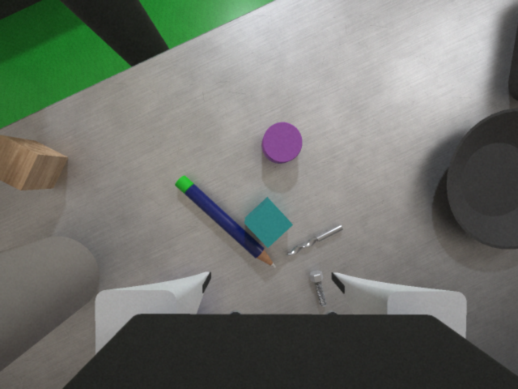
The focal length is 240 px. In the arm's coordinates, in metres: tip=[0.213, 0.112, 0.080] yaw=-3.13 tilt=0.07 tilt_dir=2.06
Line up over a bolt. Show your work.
Bolt: at (318, 285)
Going straight down, the gripper lands at: (263, 241)
Offset right in the picture ≈ 0.061 m
Offset up in the picture ≈ -0.056 m
Picture right, in the arm's axes = (cos(yaw), sin(yaw)) = (cos(-3.13), sin(-3.13)) = (-1.000, -0.012)
Picture up, in the arm's axes = (-sin(yaw), cos(yaw)) = (0.012, -1.000)
Move = offset right × picture right + offset up × picture up = 0.061 × (-1.000, -0.012) + (-0.056) × (0.012, -1.000) = (-0.062, 0.055) m
Goal = tip + move = (0.213, 0.112) + (-0.062, 0.055) = (0.151, 0.167) m
Length of the move = √((-0.062)² + 0.055²) = 0.083 m
Lined up before the move (within 0.02 m)? 0.083 ≥ 0.02, so no
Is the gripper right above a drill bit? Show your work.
Drill bit: at (317, 239)
Going straight down, the gripper lands at: (263, 241)
Offset right in the picture ≈ 0.060 m
Offset up in the picture ≈ -0.005 m
Picture right, in the arm's axes = (cos(yaw), sin(yaw)) = (cos(-3.13), sin(-3.13)) = (-1.000, -0.012)
Picture up, in the arm's axes = (-sin(yaw), cos(yaw)) = (0.012, -1.000)
Move = offset right × picture right + offset up × picture up = 0.060 × (-1.000, -0.012) + (-0.005) × (0.012, -1.000) = (-0.060, 0.004) m
Goal = tip + move = (0.213, 0.112) + (-0.060, 0.004) = (0.153, 0.116) m
Length of the move = √((-0.060)² + 0.004²) = 0.060 m
Lined up (within 0.02 m)? 0.060 ≥ 0.02, so no
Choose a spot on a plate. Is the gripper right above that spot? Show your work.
Plate: at (487, 181)
Going straight down, the gripper lands at: (263, 241)
Offset right in the picture ≈ 0.252 m
Offset up in the picture ≈ 0.059 m
Picture right, in the arm's axes = (cos(yaw), sin(yaw)) = (cos(-3.13), sin(-3.13)) = (-1.000, -0.012)
Picture up, in the arm's axes = (-sin(yaw), cos(yaw)) = (0.012, -1.000)
Move = offset right × picture right + offset up × picture up = 0.252 × (-1.000, -0.012) + 0.059 × (0.012, -1.000) = (-0.251, -0.062) m
Goal = tip + move = (0.213, 0.112) + (-0.251, -0.062) = (-0.038, 0.050) m
Length of the move = √((-0.251)² + (-0.062)²) = 0.259 m
Lined up (within 0.02 m)? 0.259 ≥ 0.02, so no
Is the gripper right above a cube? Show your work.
Cube: at (267, 222)
Going straight down, the gripper lands at: (263, 241)
Offset right in the picture ≈ 0.003 m
Offset up in the picture ≈ 0.019 m
Picture right, in the arm's axes = (cos(yaw), sin(yaw)) = (cos(-3.13), sin(-3.13)) = (-1.000, -0.012)
Picture up, in the arm's axes = (-sin(yaw), cos(yaw)) = (0.012, -1.000)
Move = offset right × picture right + offset up × picture up = 0.003 × (-1.000, -0.012) + 0.019 × (0.012, -1.000) = (-0.003, -0.019) m
Goal = tip + move = (0.213, 0.112) + (-0.003, -0.019) = (0.210, 0.093) m
Length of the move = √((-0.003)² + (-0.019)²) = 0.019 m
Lined up (within 0.02 m)? 0.019 < 0.02, so yes
